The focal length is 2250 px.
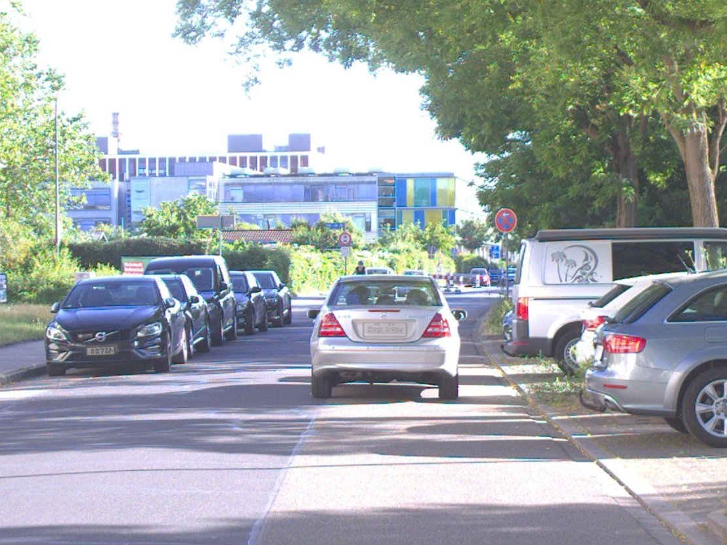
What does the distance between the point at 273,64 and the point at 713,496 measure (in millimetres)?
20172

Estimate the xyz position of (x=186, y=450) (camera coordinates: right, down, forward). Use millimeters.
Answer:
(-1416, 1414, 17959)

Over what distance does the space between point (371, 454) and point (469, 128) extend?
29679mm

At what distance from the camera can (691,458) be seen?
17760 mm

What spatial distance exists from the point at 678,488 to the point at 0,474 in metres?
4.77

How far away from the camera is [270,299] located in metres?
51.6

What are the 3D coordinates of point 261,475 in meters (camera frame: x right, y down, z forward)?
(-0.73, 1.43, 16.03)

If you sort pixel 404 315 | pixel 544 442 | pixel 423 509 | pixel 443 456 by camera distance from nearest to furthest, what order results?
pixel 423 509, pixel 443 456, pixel 544 442, pixel 404 315

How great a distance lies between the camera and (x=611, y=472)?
658 inches

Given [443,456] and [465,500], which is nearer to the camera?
[465,500]

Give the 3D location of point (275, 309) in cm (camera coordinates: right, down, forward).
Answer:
(-203, 85, 5181)

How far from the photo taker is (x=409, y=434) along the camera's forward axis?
1994 centimetres

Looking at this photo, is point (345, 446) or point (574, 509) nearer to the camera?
point (574, 509)

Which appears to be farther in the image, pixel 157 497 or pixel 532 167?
pixel 532 167

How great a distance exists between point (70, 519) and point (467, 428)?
8.30 m

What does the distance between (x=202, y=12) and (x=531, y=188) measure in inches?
1257

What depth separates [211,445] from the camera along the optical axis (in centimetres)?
1861

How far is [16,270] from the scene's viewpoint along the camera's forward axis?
7015 centimetres

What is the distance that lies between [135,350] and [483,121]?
1674cm

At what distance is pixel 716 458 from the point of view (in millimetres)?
17672

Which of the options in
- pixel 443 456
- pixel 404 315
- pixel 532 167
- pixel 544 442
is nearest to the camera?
pixel 443 456

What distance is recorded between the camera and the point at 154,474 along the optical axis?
52.2ft

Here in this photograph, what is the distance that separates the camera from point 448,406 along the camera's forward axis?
24113mm
